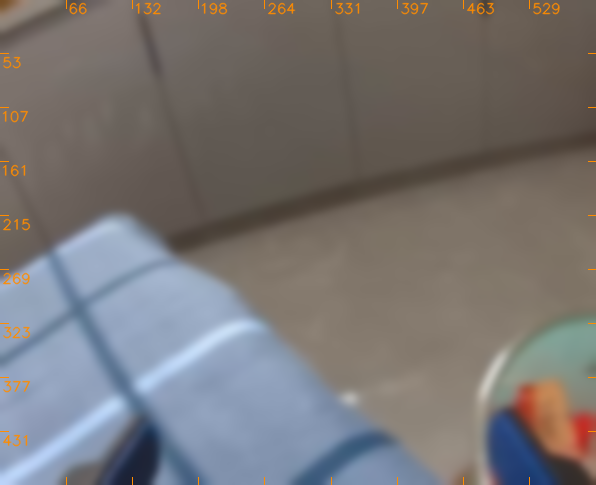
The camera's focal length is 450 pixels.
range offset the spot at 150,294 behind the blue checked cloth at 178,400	7.8 cm
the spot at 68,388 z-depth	23.7 cm
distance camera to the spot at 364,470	16.8 cm
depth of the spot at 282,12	92.6 cm
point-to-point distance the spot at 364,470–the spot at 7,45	107.4 cm
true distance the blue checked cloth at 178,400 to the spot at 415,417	60.0 cm
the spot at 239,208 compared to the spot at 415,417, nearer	the spot at 415,417
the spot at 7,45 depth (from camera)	78.8 cm
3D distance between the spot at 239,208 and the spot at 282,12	51.2 cm
